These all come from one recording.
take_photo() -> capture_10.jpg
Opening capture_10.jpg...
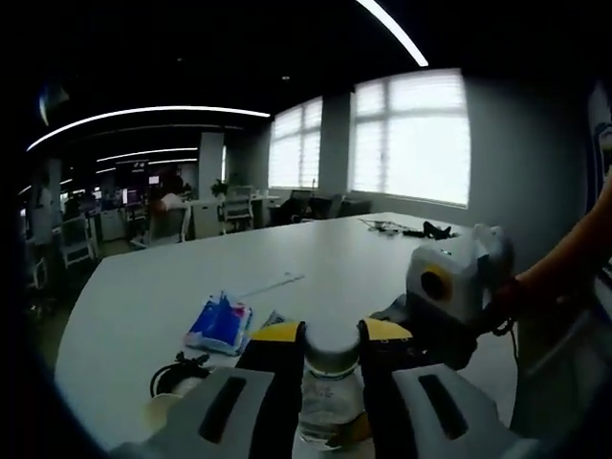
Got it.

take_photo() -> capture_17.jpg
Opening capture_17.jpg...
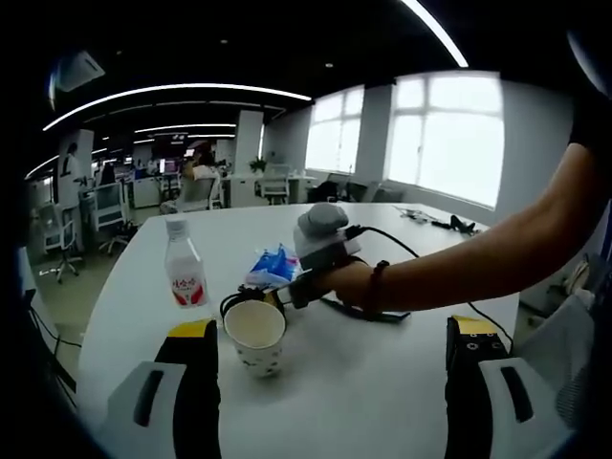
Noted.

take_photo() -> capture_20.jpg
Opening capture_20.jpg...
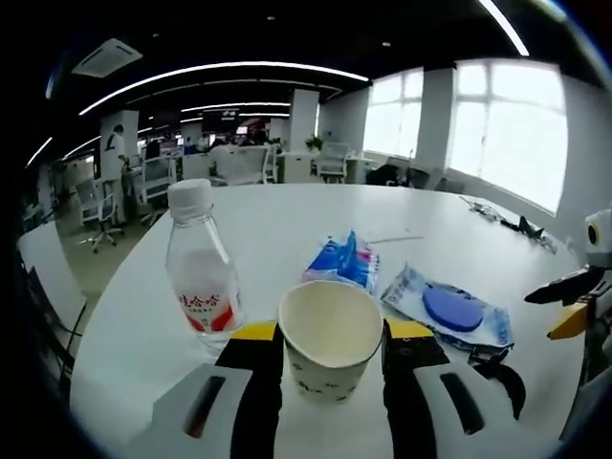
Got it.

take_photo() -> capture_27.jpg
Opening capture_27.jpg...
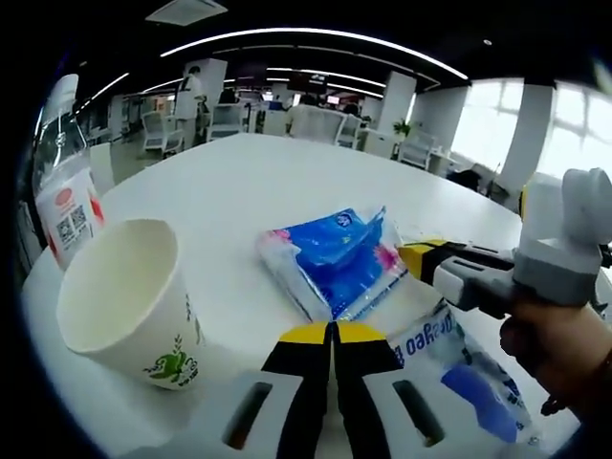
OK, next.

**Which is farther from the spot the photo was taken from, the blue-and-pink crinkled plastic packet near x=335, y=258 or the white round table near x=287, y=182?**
The white round table

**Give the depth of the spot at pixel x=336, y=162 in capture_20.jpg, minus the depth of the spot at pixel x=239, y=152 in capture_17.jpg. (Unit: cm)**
-182.9 cm

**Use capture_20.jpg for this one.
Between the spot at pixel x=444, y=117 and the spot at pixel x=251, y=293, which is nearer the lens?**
The spot at pixel x=251, y=293

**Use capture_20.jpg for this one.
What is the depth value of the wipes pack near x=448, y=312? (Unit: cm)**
Approx. 23.8 cm

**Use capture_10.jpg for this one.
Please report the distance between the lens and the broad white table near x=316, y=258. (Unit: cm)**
Approx. 69.2 cm

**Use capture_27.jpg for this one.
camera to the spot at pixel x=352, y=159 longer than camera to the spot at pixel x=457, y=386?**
Yes

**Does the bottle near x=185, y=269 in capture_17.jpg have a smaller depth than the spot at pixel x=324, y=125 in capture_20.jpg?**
Yes

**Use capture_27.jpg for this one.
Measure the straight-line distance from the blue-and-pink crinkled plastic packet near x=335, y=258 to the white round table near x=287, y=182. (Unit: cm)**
Approx. 22.1 cm

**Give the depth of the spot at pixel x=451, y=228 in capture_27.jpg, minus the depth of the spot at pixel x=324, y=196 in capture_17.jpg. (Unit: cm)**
-253.4 cm

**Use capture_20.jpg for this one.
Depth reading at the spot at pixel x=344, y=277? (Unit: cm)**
Approx. 26.6 cm

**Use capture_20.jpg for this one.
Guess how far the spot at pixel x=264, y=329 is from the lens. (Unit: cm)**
Approx. 9.4 cm

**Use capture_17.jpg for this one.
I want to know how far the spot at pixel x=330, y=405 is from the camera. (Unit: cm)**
Approx. 17.3 cm

